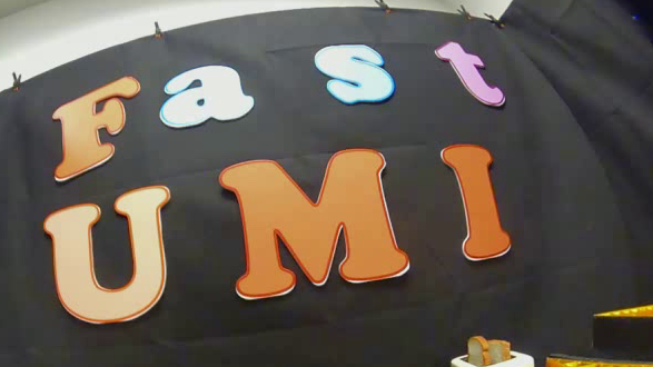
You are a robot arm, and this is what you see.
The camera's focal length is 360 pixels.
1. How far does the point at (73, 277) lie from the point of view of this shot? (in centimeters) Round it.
56
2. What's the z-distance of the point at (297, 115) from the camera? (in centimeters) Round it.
86
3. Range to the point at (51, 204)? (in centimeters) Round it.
66
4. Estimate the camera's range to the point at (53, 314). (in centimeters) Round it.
51
